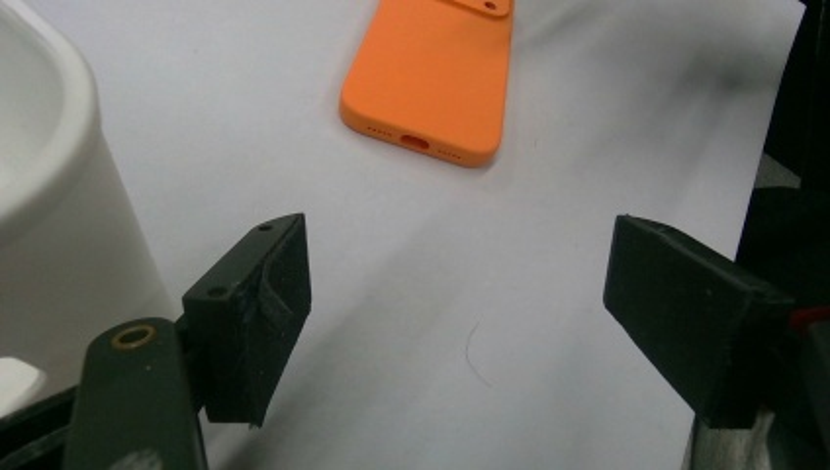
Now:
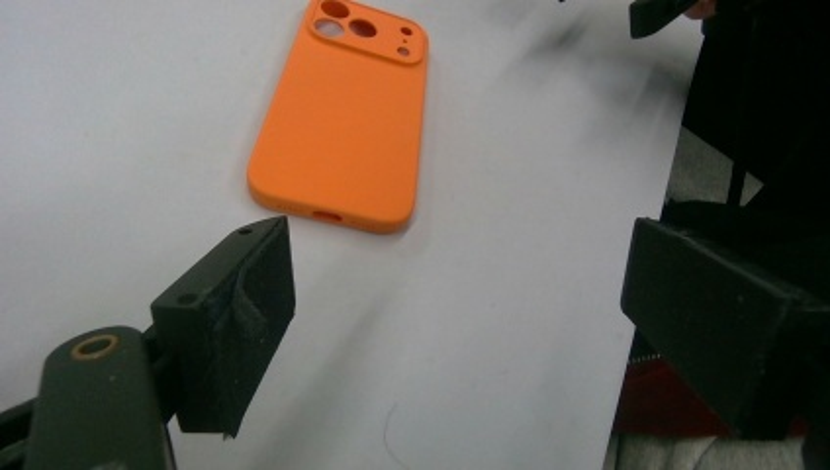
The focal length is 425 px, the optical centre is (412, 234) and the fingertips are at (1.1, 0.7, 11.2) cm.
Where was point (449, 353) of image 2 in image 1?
[531, 285]
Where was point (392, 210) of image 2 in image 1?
[479, 141]
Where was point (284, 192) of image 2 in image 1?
[376, 113]
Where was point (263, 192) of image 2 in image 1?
[355, 112]
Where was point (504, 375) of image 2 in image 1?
[587, 314]
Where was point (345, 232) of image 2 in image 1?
[431, 161]
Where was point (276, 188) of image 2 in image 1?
[369, 109]
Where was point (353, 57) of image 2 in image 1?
[443, 6]
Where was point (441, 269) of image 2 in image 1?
[525, 206]
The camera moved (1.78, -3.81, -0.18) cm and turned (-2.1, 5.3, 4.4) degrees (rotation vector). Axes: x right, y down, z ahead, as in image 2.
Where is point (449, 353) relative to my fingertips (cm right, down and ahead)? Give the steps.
Same point in image 1: (531, 285)
Lens distortion: small
With the camera's turn undone = (531, 285) rotated by (2.1, -5.3, -4.4) degrees = (492, 261)
Shift in y = 261 - 353 = -92 px
Pixels from centre = 261 - 234 = 27 px
Depth = (focal length * move down - pixels from centre * move ahead) / shift = (425 * (-3.81) - 27 * (-0.18)) / (-92) = (-1619.25 - (-4.86)) / (-92) = -1614.39 / (-92) = 17.5 cm
Right of the camera = (x - centre x) * depth / focal length = (449 - 412) * 17.5 / 425 = 1.5 cm
Down from the camera = (y - centre y) * depth / focal length = (353 - 234) * 17.5 / 425 = 4.9 cm
Offset = (right, down, depth) - fingertips = (1.5, 4.9, 17.5) - (1.1, 0.7, 11.2) = (0.4, 4.2, 6.3) cm
Would closing now pinch that exact spot? no
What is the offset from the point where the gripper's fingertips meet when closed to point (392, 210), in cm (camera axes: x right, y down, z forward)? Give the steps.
Same point in image 1: (479, 141)
Lens distortion: small
With the camera's turn undone = (479, 141) rotated by (2.1, -5.3, -4.4) degrees = (432, 122)
Shift in y = 122 - 210 = -88 px
Pixels from centre = 122 - 234 = -112 px
Depth = (focal length * move down - pixels from centre * move ahead) / shift = (425 * (-3.81) - (-112) * (-0.18)) / (-88) = (-1619.25 - 20.16) / (-88) = -1639.41 / (-88) = 18.6 cm
Right of the camera = (x - centre x) * depth / focal length = (392 - 412) * 18.6 / 425 = -0.9 cm
Down from the camera = (y - centre y) * depth / focal length = (210 - 234) * 18.6 / 425 = -1.1 cm
Offset = (right, down, depth) - fingertips = (-0.9, -1.1, 18.6) - (1.1, 0.7, 11.2) = (-2.0, -1.8, 7.4) cm
Would closing now pinch that exact spot? no
